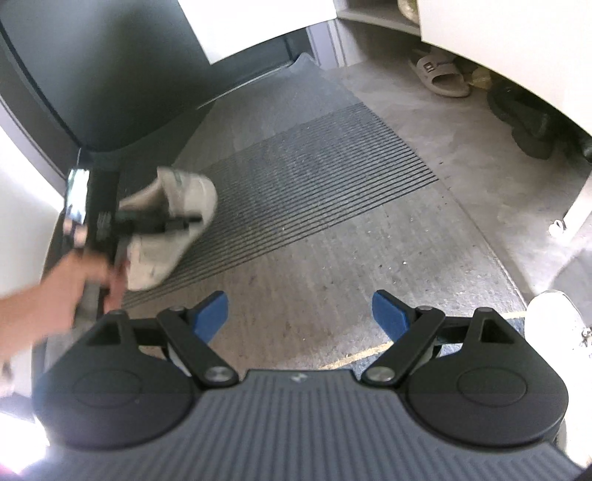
Input: Need to know if the spot at 279,355 is further from the camera than the spot at 401,345. True or false?
Output: True.
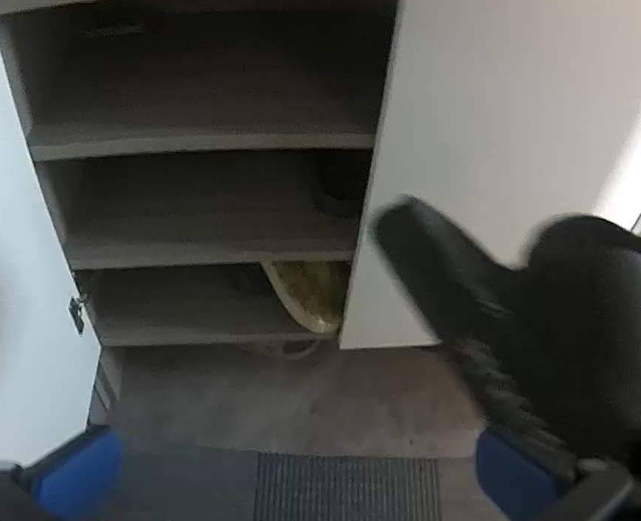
Input: Need to know if the spot at 316,385 is further from the camera than the spot at 152,254. True or false?
Output: True.
